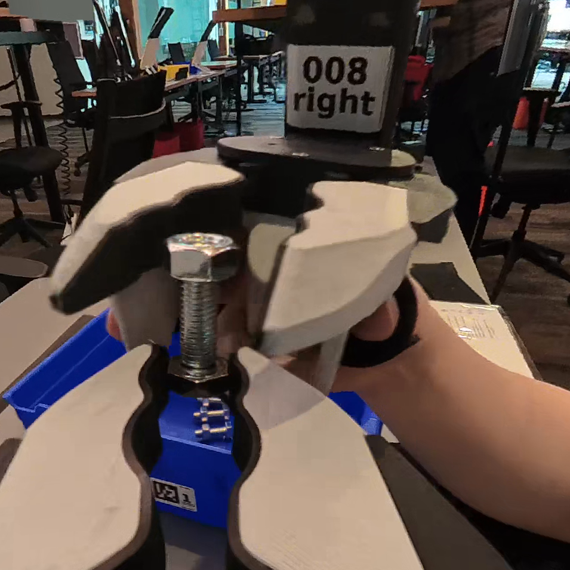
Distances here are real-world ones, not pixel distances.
Prompt: Find the distance between the spot at (539,500) and the spot at (232,151).
Response: 304 millimeters

Prompt: Along the viewing direction, how far away is the spot at (529,341)?
Response: 2107 millimeters

Prompt: For this image, determine the depth of the spot at (232,151).
Response: 184 millimeters

Prompt: Report the depth value at the spot at (537,17).
Response: 1811 millimeters

